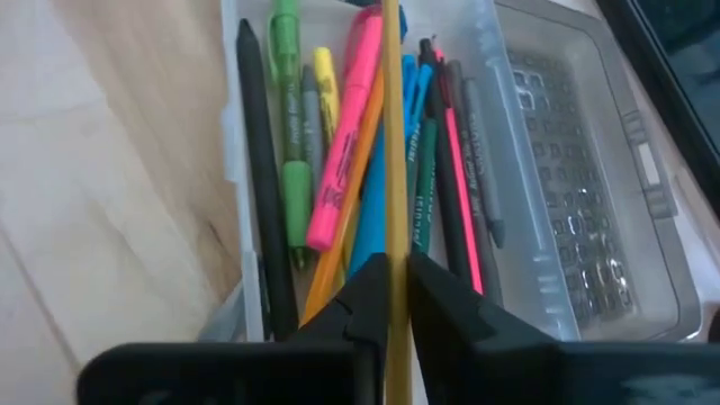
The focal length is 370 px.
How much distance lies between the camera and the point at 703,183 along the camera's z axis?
338 mm

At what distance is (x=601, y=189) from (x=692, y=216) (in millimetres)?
136

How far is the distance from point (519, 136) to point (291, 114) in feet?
0.35

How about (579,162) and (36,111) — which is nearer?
(36,111)

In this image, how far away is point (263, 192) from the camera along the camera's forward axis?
14.1 centimetres

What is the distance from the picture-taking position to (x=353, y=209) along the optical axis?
142 mm

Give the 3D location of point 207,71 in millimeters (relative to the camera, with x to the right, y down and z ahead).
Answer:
(-65, -57, 154)

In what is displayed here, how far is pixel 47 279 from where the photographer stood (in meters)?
0.11

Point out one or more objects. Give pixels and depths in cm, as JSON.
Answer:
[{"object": "black pen", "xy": [261, 169], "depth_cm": 14.3}, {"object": "green pen", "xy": [289, 124], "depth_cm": 15.2}, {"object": "open supply box", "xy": [563, 214], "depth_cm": 22.9}, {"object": "yellow pencil", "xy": [395, 134], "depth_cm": 10.8}, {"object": "pink marker", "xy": [348, 142], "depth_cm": 14.8}]

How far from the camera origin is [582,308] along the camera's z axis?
213 millimetres

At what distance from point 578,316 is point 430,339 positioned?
177 millimetres

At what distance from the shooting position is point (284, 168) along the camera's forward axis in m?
0.15

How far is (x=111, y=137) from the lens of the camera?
0.432ft

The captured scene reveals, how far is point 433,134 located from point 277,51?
81 mm

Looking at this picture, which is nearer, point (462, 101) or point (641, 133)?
point (462, 101)

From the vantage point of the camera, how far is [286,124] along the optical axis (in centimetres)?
15.3

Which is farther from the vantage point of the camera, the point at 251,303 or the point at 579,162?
the point at 579,162

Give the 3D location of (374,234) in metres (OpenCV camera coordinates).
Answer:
(0.005, 0.011, 0.138)
